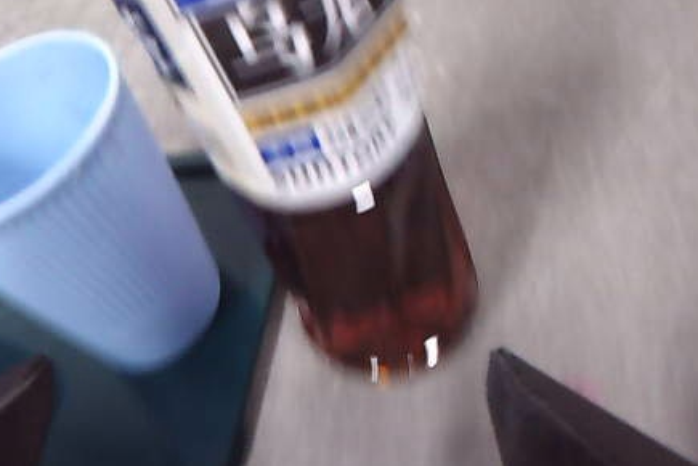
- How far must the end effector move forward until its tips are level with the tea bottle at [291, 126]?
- 1.6 in
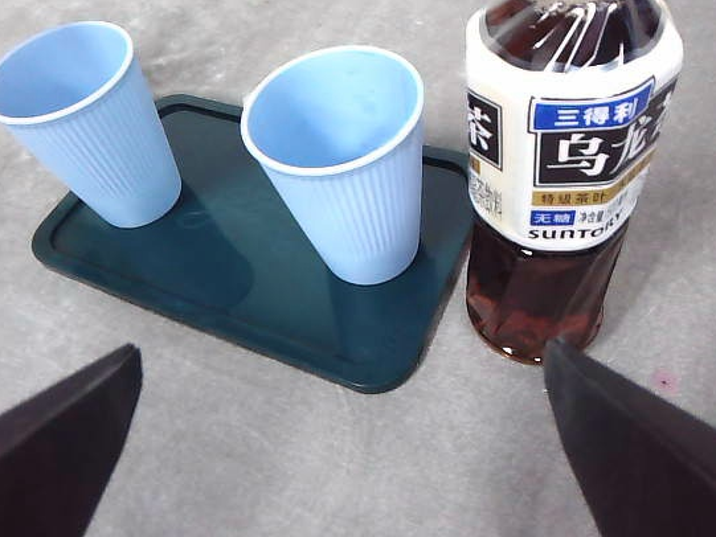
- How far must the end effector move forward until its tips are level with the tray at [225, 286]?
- 8.1 in
